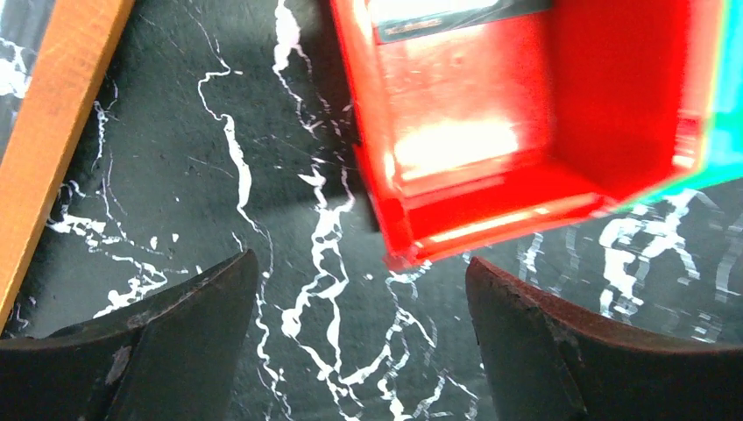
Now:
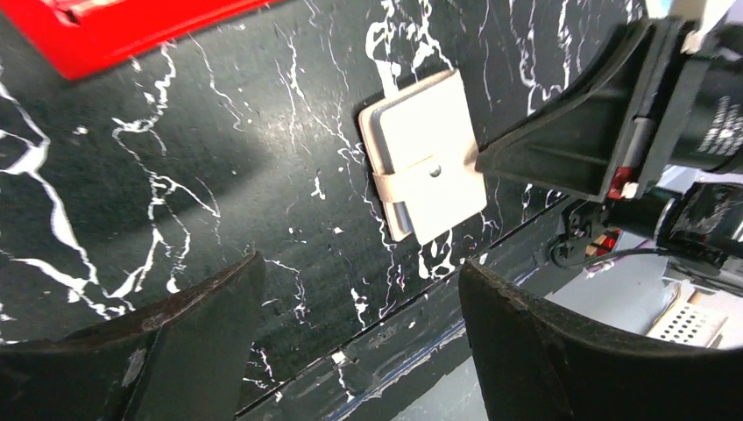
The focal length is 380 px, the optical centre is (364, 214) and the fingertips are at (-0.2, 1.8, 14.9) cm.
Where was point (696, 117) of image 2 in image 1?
out of view
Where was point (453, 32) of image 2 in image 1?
[699, 229]
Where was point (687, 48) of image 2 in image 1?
out of view
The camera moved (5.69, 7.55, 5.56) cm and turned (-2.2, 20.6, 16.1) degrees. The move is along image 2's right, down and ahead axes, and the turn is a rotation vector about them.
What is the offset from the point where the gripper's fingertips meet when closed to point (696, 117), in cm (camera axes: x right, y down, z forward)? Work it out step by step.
Same point in image 1: out of view, so can't triangulate
Depth ≈ 20.1 cm
Right of the camera ≈ 17.8 cm
Down from the camera ≈ -5.2 cm
From the fingertips = (right, down, depth) − fingertips = (17.8, -5.2, 20.1) − (-0.2, 1.8, 14.9) = (18.0, -7.0, 5.2) cm
If I closed now, would that point be between the fingertips? no
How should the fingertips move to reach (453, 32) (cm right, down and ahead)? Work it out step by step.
Same point in image 1: (699, 229)
Lens distortion: small
Corrected for the turn = (699, 229) rotated by (2.2, -20.6, -16.1) degrees = (502, 154)
Disparity in y = 154 − 32 = 122 px
Pixels from centre = 154 − 214 = -60 px
Depth = (focal length × move down − pixels from centre × move ahead) ÷ disparity = (380 × 7.55 − (-60) × 5.56) ÷ 122 = (2869 − (-333.6)) ÷ 122 = 3202.6 ÷ 122 = 26.3 cm
Right of the camera ≈ 6.2 cm
Down from the camera ≈ -12.7 cm
From the fingertips = (right, down, depth) − fingertips = (6.2, -12.7, 26.3) − (-0.2, 1.8, 14.9) = (6.4, -14.5, 11.4) cm
If I closed now, would that point be between the fingertips? no
